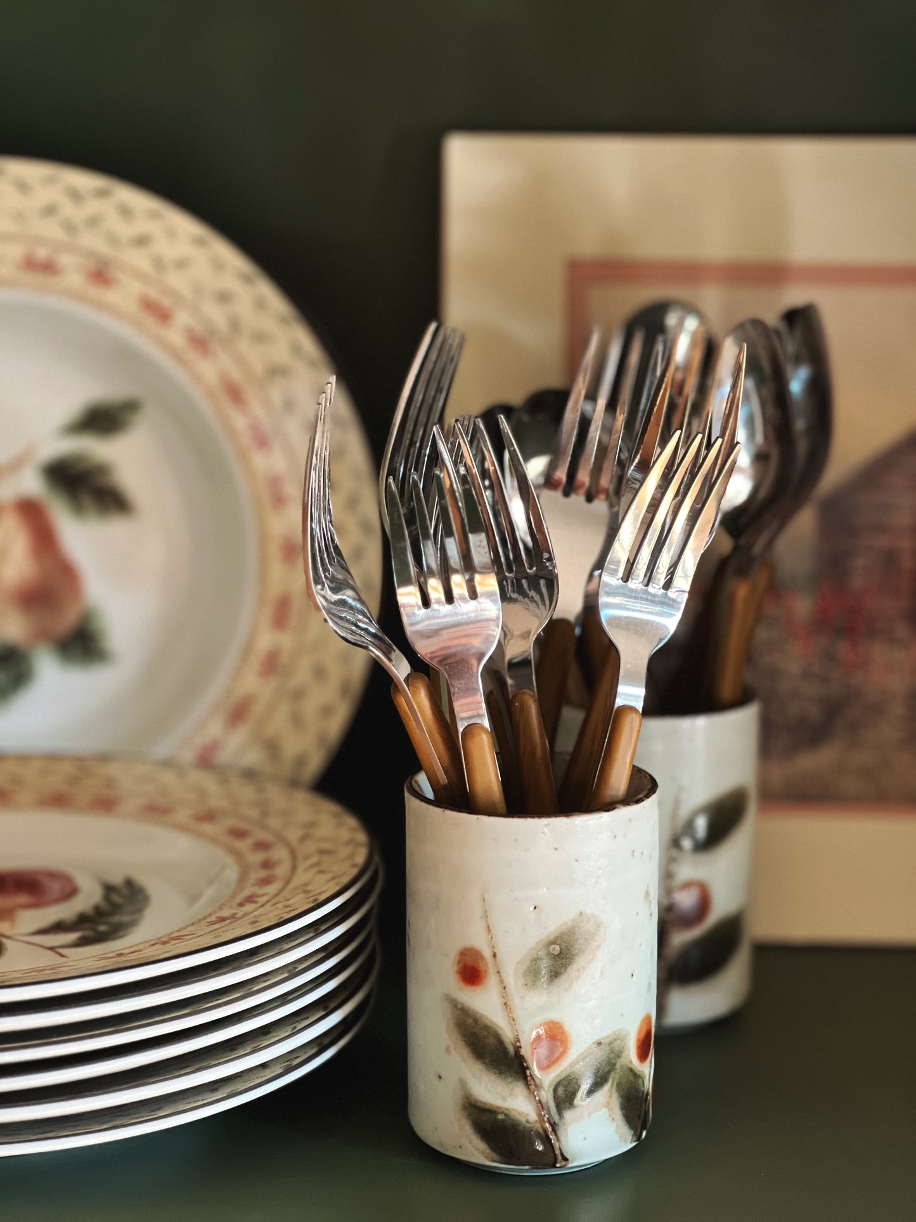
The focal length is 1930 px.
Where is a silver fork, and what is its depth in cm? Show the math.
Location: (364, 624)
Endpoints: (320, 397), (452, 801)
Size in pixels = sqrt((452 - 320)^2 + (801 - 397)^2) = 425 px
True size: about 12.2 cm
Distance = focal length * true size / size in pixels = 1930 * 12.2 / 425 = 55.4 cm
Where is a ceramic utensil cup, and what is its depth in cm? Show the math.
Location: (532, 979)
Endpoints: (528, 1170), (535, 821)
Size in pixels = sqrt((535 - 528)^2 + (1170 - 821)^2) = 349 px
True size: about 9.9 cm
Distance = focal length * true size / size in pixels = 1930 * 9.9 / 349 = 54.7 cm
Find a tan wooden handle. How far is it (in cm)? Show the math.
Location: (591, 738)
Endpoints: (568, 813), (616, 650)
Size in pixels = sqrt((616 - 568)^2 + (813 - 650)^2) = 170 px
True size: about 5.1 cm
Distance = focal length * true size / size in pixels = 1930 * 5.1 / 170 = 57.9 cm
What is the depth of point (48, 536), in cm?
73.6
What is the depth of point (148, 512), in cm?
73.4
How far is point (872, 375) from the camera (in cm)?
70.8
